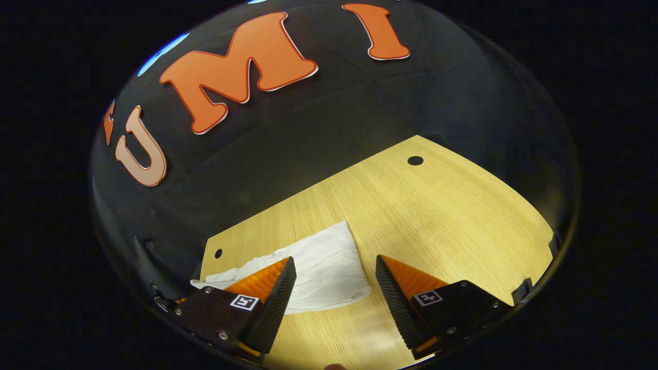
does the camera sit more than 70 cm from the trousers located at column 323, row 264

no

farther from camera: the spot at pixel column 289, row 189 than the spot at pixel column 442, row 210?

yes

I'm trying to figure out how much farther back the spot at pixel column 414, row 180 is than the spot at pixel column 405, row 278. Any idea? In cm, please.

Estimated 34.4 cm.

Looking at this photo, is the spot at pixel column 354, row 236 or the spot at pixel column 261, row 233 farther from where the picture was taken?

Looks like the spot at pixel column 261, row 233.

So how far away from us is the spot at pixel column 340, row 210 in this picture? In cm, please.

Around 47.7 cm.

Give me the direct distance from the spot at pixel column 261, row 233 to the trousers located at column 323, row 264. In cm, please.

Somewhere around 31.2 cm.

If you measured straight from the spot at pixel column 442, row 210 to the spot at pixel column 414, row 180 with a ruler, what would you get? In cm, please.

Around 14.4 cm, point to point.

